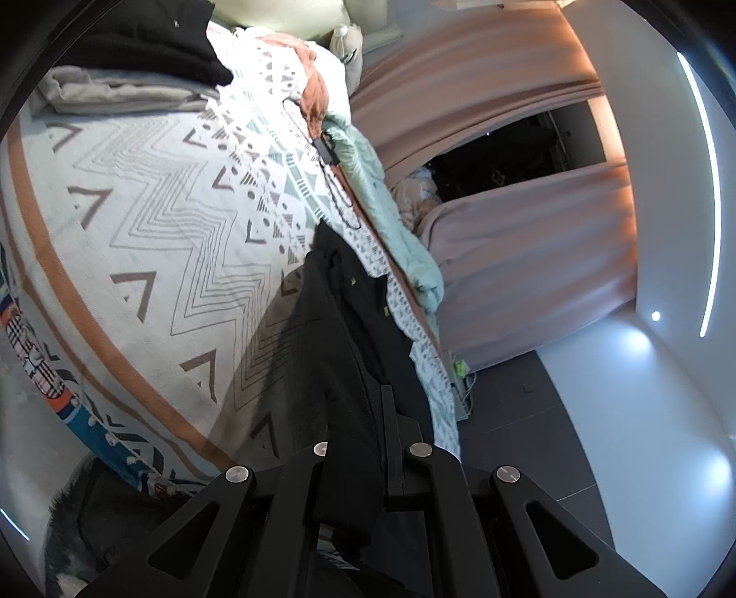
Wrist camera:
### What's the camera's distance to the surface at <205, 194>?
It's roughly 26cm from the lens.

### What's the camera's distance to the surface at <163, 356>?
It's roughly 16cm from the lens.

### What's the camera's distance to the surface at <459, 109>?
It's roughly 131cm from the lens.

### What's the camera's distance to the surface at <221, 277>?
It's roughly 26cm from the lens.

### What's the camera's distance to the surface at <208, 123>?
It's roughly 29cm from the lens.

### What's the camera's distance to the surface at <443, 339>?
It's roughly 219cm from the lens.

